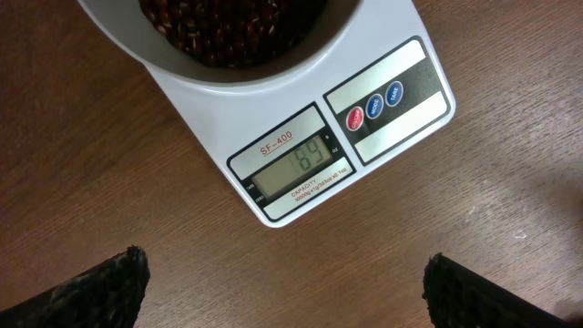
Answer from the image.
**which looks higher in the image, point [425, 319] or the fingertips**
The fingertips

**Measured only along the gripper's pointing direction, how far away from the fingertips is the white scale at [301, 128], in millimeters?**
108 mm

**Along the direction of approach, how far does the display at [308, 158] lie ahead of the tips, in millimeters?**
106 mm

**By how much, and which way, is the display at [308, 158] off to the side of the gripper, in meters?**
Right 0.01 m

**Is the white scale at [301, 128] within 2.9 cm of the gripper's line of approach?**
Yes

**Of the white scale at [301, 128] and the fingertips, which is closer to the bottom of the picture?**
The fingertips

